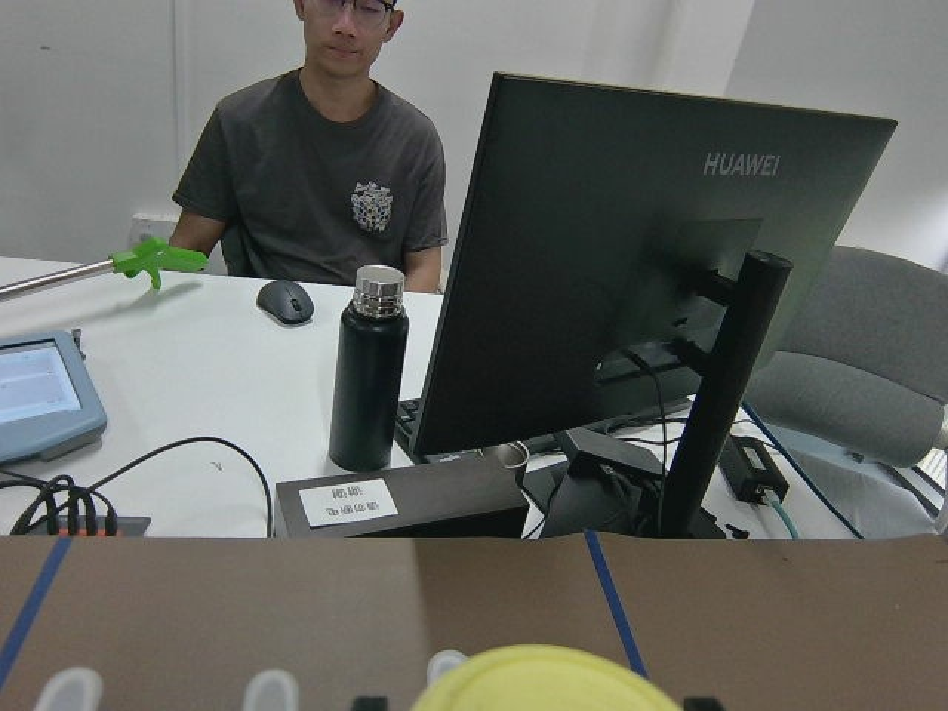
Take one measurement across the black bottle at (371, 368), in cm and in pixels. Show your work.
Real size ≈ 6.7 cm
Opposite edges: (337, 364), (402, 372)
Size in pixels = √((402 − 337)² + (372 − 364)²) = 65 px
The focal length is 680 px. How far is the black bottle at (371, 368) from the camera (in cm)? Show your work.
Distance from the camera = focal length × real size / size in pixels = 680 × 6.7 / 65 = 70.1 cm
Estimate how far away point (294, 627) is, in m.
0.453
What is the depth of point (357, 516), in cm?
60.4
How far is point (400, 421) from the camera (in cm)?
82.6
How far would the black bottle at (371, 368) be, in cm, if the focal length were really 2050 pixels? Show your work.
Distance from the camera = focal length × real size / size in pixels = 2050 × 6.7 / 65 = 211.3 cm
